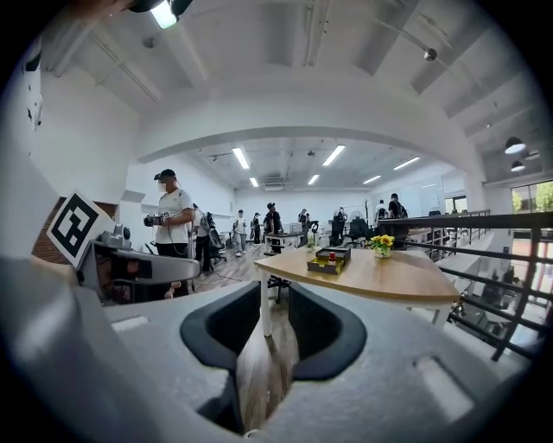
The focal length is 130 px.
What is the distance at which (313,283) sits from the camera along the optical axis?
2.050 ft

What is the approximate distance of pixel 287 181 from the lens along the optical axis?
5804 mm

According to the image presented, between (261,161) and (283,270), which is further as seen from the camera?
(261,161)

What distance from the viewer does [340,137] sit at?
4.734ft

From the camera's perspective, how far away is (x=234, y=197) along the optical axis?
5933 mm

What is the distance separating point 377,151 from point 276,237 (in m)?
4.731

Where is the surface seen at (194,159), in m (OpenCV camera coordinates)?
(-2.443, -1.809, 3.359)

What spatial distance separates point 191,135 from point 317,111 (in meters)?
1.575

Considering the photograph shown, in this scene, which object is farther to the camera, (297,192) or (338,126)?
(297,192)

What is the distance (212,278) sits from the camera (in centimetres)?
226.4

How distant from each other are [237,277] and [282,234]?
1365 mm

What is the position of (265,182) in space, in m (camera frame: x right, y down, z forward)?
(-0.472, -1.680, 5.831)

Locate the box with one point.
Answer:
(328,259)

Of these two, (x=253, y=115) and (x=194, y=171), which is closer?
(x=253, y=115)

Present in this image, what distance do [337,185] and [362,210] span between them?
1.679 m

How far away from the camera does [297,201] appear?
18.941 ft

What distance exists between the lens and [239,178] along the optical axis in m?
5.760

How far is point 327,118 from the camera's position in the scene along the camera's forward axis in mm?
1269
